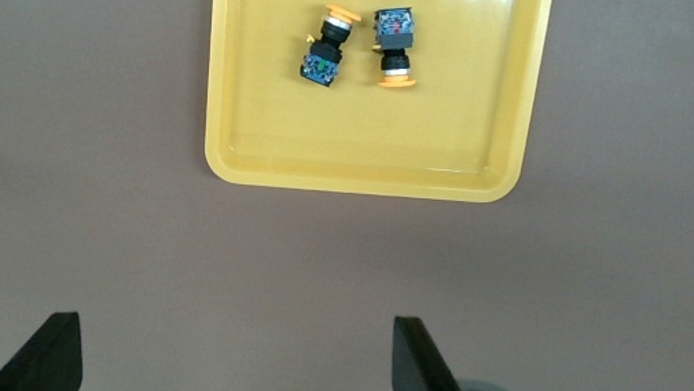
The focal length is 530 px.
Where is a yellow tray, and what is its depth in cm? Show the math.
Location: (248, 77)
Endpoints: (210, 48), (537, 74)
Size in the image = sqrt((537 - 210)**2 + (74 - 48)**2) = 328 px
Real size ~ 33.3 cm
Distance = focal length * real size / size in the image = 530 * 33.3 / 328 = 53.8 cm
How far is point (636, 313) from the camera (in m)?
0.619
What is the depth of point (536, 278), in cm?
61.0
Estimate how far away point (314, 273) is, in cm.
60.9
